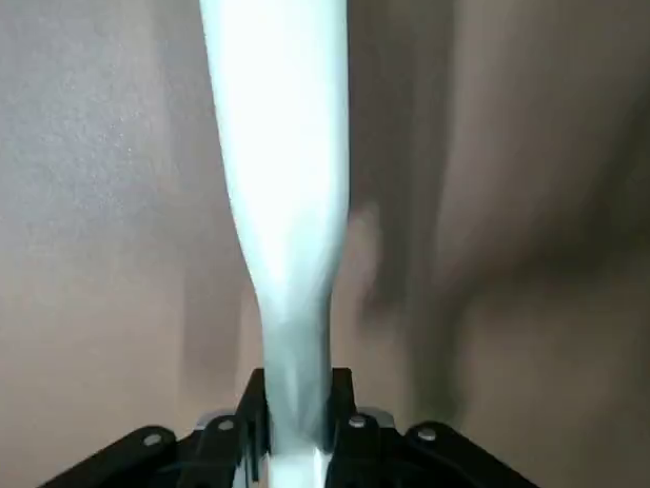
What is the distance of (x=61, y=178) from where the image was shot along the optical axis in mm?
192

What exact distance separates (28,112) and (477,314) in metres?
0.231

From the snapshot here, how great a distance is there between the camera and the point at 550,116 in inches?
6.75

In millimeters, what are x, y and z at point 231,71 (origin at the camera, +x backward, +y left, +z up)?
(-112, 26, 47)

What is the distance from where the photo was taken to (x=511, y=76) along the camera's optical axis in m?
0.167

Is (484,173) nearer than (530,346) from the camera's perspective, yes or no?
Yes

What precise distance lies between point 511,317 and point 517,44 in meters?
0.126

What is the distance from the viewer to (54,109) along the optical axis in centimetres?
18.1

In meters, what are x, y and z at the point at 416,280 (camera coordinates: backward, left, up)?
(-0.200, -0.045, -0.018)

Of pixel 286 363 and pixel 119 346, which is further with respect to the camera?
pixel 119 346

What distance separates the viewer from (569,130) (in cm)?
17.3

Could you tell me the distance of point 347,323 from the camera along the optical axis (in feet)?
0.690

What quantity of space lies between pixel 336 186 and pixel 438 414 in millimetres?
165

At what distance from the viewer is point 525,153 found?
17.7 centimetres

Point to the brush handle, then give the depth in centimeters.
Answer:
(283, 200), 12.1 centimeters

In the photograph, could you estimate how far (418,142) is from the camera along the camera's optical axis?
178 millimetres

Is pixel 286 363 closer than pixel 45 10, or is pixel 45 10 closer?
pixel 286 363

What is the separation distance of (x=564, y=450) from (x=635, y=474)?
45mm
